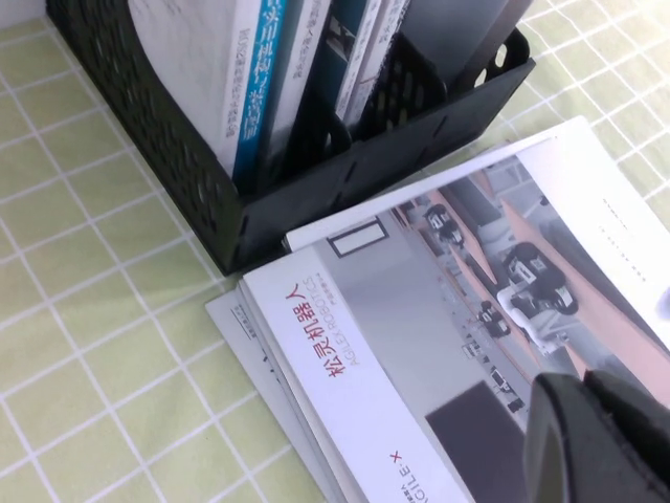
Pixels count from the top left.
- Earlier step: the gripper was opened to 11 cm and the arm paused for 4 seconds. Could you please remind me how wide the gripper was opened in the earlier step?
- The gripper was opened to 11 cm.
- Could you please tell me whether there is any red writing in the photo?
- Yes, there is red writing in the photo.
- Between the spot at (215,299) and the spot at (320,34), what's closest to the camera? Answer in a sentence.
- Weighing the spot at (215,299) against the spot at (320,34) for camera distance, the nearer is the spot at (320,34).
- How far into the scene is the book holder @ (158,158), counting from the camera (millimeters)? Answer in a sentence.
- The photo places the book holder @ (158,158) at a depth of 460 millimetres.
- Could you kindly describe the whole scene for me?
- A black holder with perforated sides keeps several books upright near the top of the view. Next to it, a stack of brochures lies on a pale green surface with white grid lines, and the top one has a picture of machines on its cover. Part of a dark gripper shows at the lower right.
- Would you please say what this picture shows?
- The picture shows books standing in a black holder beside a stack of brochures on a surface with a pale green grid pattern.
